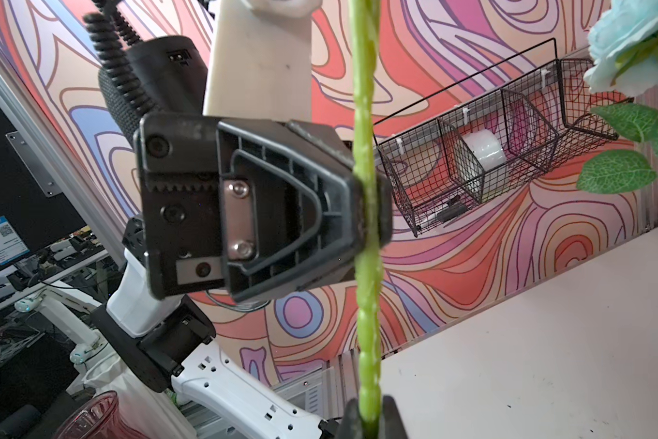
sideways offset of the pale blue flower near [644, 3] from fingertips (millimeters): 156 to the right
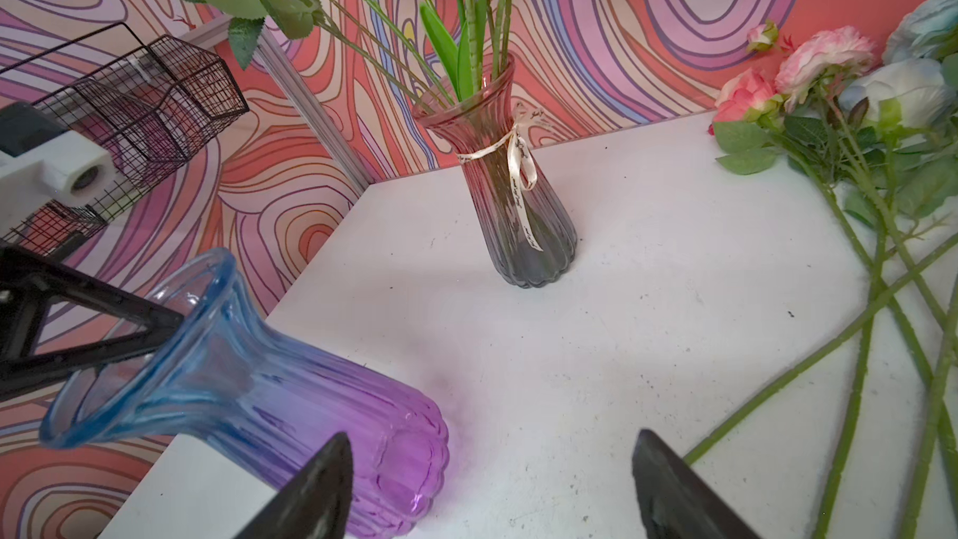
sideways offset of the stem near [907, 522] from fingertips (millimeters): 225 to the right
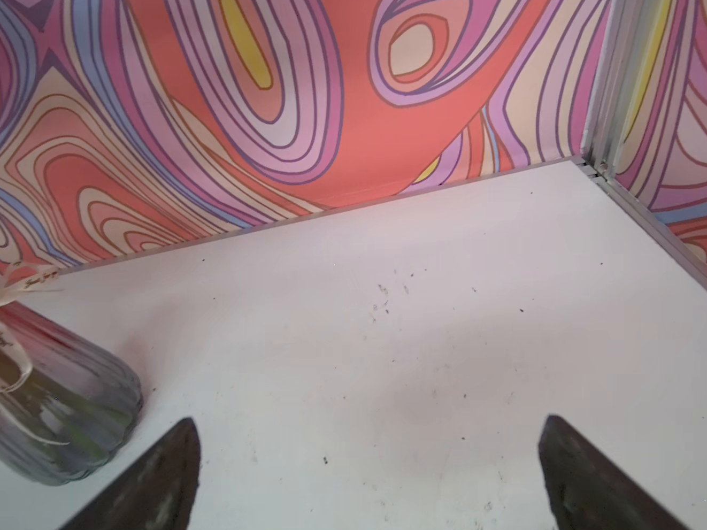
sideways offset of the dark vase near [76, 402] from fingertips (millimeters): 231 to the left
